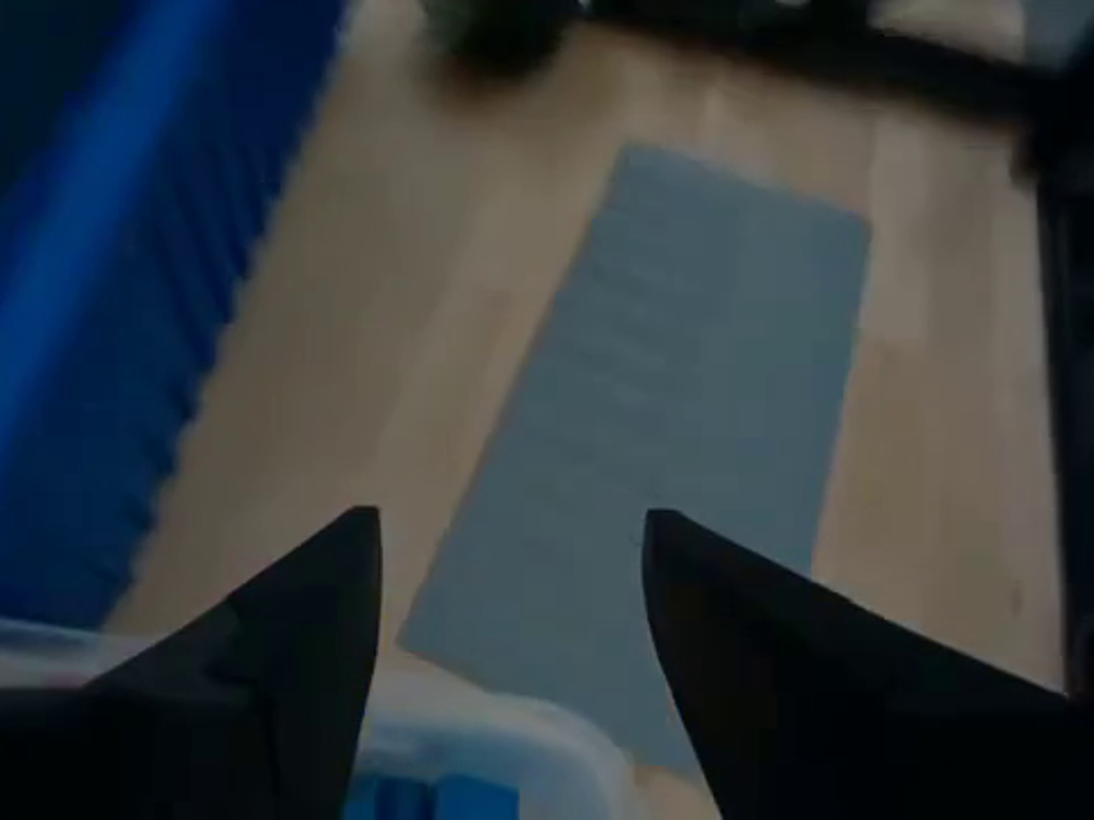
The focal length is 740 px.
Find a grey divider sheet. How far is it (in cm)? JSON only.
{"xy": [675, 433], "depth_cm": 42.4}
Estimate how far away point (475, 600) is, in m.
0.37
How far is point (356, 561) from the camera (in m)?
0.09
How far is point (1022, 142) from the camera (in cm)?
56.4
